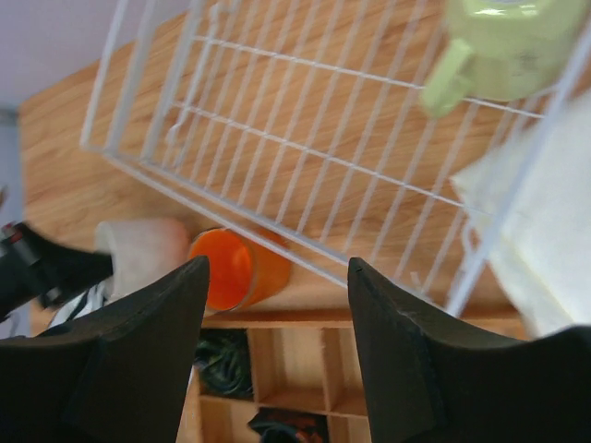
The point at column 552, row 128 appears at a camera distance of 11.7 inches.
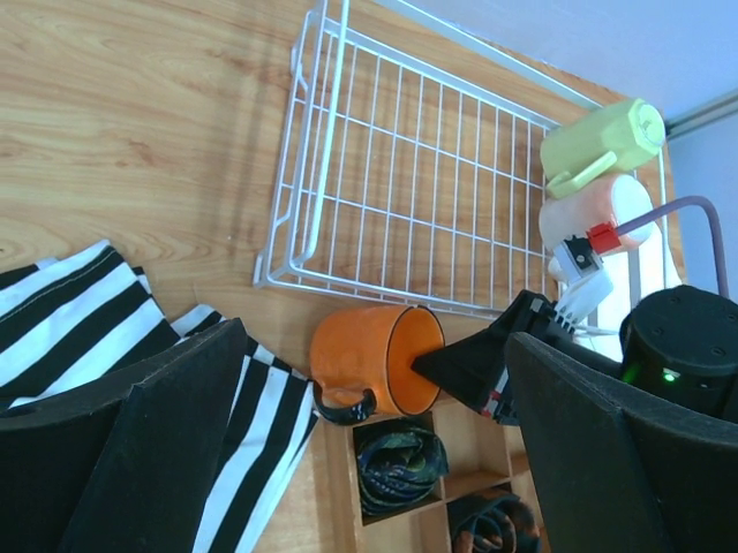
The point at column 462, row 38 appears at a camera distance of 22.5 inches.
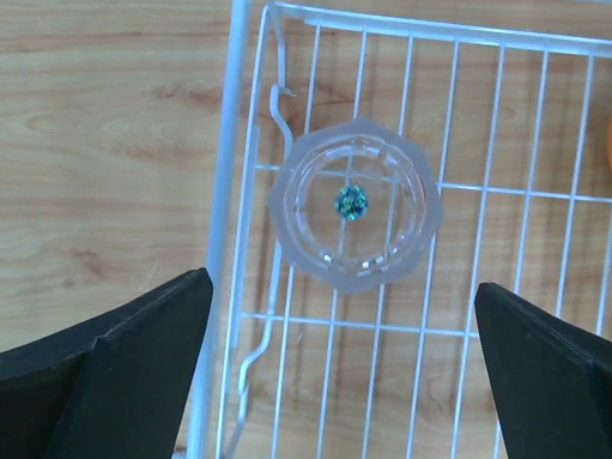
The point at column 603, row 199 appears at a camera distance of 11.1 inches.
